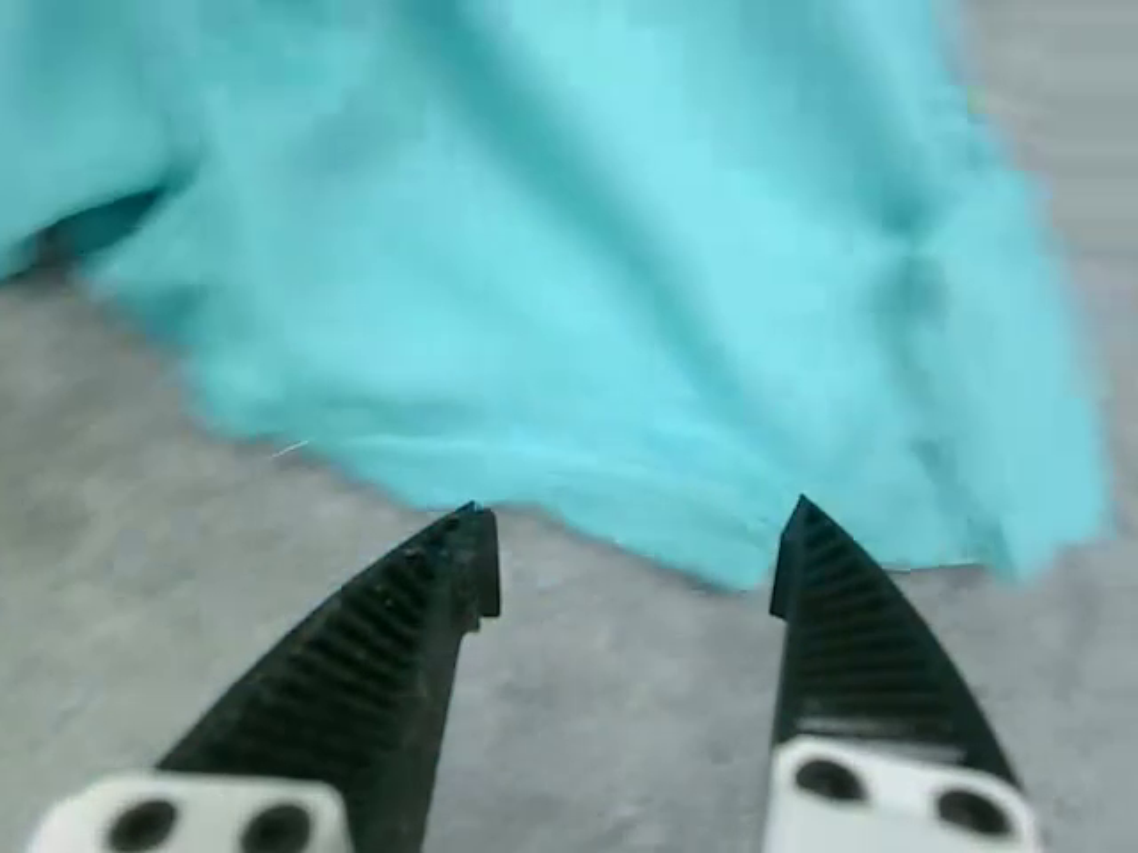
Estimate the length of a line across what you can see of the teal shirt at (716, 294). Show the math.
Physical span ~ 26.5 cm
Edge pixels: (96, 294), (1065, 294)
Span in the image = 1065 - 96 = 969 px
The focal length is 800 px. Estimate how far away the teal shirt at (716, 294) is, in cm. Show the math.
Distance = focal length * physical span / span in the image = 800 * 26.5 / 969 = 21.9 cm
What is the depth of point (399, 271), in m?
0.205
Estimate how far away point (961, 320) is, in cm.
23.6
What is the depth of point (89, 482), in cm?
20.7
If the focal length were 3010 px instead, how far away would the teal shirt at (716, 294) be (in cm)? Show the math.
Distance = focal length * physical span / span in the image = 3010 * 26.5 / 969 = 82.3 cm
